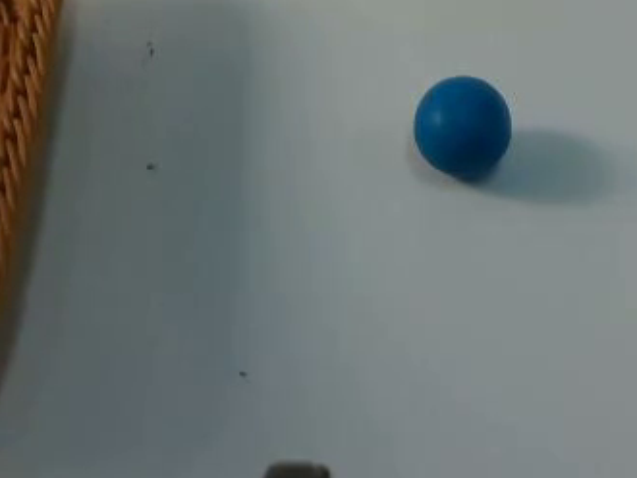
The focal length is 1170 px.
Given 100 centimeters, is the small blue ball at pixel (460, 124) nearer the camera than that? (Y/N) Y.
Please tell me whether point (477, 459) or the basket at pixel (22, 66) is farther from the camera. The basket at pixel (22, 66).
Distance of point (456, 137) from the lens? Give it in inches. 19.3 inches.
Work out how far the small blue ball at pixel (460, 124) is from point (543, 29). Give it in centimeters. 12.1 centimeters.
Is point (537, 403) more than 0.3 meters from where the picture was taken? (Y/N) Y.
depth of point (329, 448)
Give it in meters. 0.434 meters.
